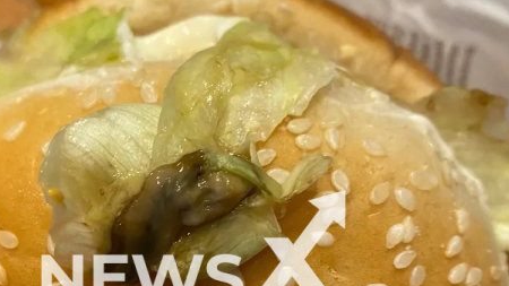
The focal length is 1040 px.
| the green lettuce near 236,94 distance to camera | 158 mm |
